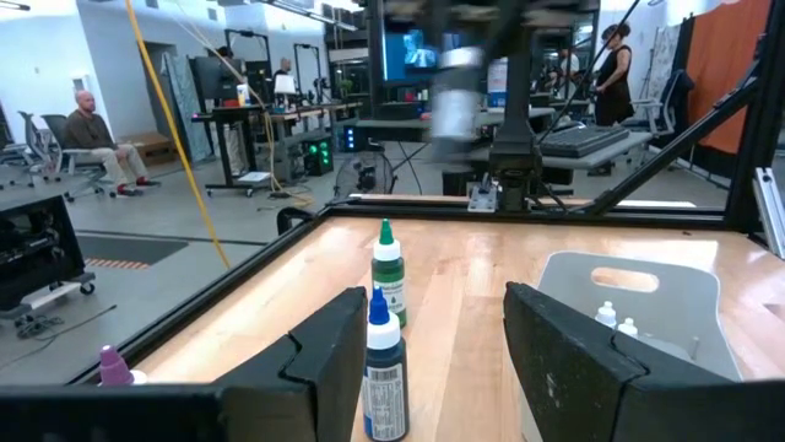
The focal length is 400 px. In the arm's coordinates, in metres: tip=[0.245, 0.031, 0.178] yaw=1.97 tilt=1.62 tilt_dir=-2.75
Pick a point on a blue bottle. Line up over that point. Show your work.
Blue bottle: at (385, 367)
Spot straight below the gripper: below the picture
Gap right in the picture ~ -0.022 m
Gap up in the picture ~ 0.136 m
Picture right, in the arm's axes = (cos(yaw), sin(yaw)) = (cos(1.97), sin(1.97)) = (-0.389, 0.921)
Picture up, in the arm's axes = (-sin(yaw), cos(yaw)) = (-0.921, -0.389)
Move = gap right * picture right + gap up * picture up = -0.022 * (-0.389, 0.921) + 0.136 * (-0.921, -0.389) = (-0.117, -0.073) m
Target = tip + move = (0.245, 0.031) + (-0.117, -0.073) = (0.128, -0.042) m
Distance to move = sqrt((-0.117)**2 + (-0.073)**2) = 0.138 m
Lined up to begin with (within 0.02 m)? 0.138 >= 0.02, so no
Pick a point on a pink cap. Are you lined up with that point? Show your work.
Pink cap: at (113, 366)
Spot straight below the gripper: below the picture
Gap right in the picture ~ -0.173 m
Gap up in the picture ~ 0.091 m
Picture right, in the arm's axes = (cos(yaw), sin(yaw)) = (cos(1.97), sin(1.97)) = (-0.389, 0.921)
Picture up, in the arm's axes = (-sin(yaw), cos(yaw)) = (-0.921, -0.389)
Move = gap right * picture right + gap up * picture up = -0.173 * (-0.389, 0.921) + 0.091 * (-0.921, -0.389) = (-0.017, -0.195) m
Target = tip + move = (0.245, 0.031) + (-0.017, -0.195) = (0.228, -0.164) m
Distance to move = sqrt((-0.017)**2 + (-0.195)**2) = 0.196 m
Lined up (within 0.02 m)? 0.196 >= 0.02, so no
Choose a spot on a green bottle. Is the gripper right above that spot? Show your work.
Green bottle: at (386, 270)
Spot straight below the gripper: below the picture
Gap right in the picture ~ -0.023 m
Gap up in the picture ~ 0.279 m
Picture right, in the arm's axes = (cos(yaw), sin(yaw)) = (cos(1.97), sin(1.97)) = (-0.389, 0.921)
Picture up, in the arm's axes = (-sin(yaw), cos(yaw)) = (-0.921, -0.389)
Move = gap right * picture right + gap up * picture up = -0.023 * (-0.389, 0.921) + 0.279 * (-0.921, -0.389) = (-0.248, -0.130) m
Target = tip + move = (0.245, 0.031) + (-0.248, -0.130) = (-0.003, -0.099) m
Distance to move = sqrt((-0.248)**2 + (-0.130)**2) = 0.280 m
Lined up (within 0.02 m)? 0.280 >= 0.02, so no
